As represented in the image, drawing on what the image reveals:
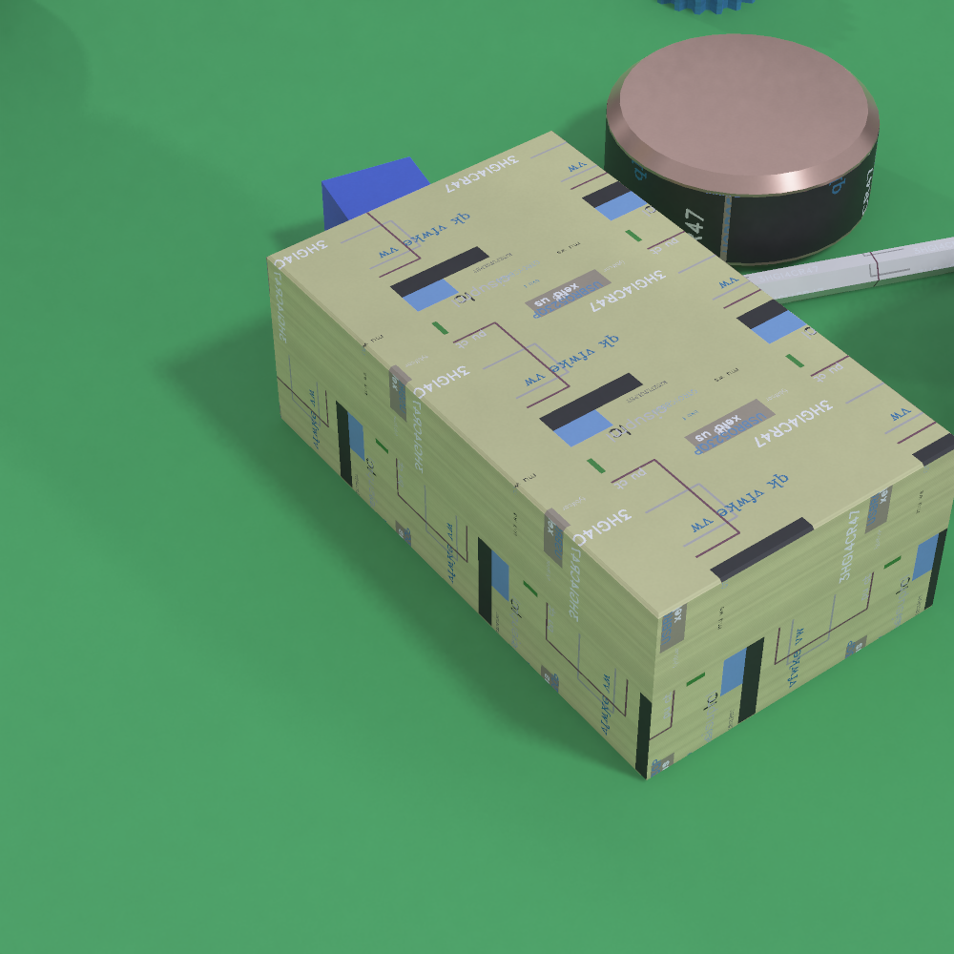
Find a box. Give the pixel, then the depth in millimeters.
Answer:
[611,444], 551 millimeters

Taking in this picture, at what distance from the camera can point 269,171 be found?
28.89 inches

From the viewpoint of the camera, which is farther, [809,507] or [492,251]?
[492,251]

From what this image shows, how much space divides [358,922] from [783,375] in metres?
0.173

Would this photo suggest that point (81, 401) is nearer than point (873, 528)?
No

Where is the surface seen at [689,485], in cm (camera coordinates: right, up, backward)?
(5.1, -0.2, -54.1)

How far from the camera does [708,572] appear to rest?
520 mm

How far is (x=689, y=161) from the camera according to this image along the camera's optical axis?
677mm

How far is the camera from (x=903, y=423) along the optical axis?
556 mm

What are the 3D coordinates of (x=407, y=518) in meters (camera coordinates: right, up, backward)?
(-0.019, -0.011, -0.602)

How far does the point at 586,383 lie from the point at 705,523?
57 mm

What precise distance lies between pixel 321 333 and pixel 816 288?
166 millimetres

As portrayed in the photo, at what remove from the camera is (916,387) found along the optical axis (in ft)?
2.150

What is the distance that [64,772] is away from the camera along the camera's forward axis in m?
0.555

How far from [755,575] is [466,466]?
0.079 m

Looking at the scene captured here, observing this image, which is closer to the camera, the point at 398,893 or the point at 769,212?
the point at 398,893

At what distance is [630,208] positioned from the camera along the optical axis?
24.39 inches

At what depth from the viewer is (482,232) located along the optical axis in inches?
24.11
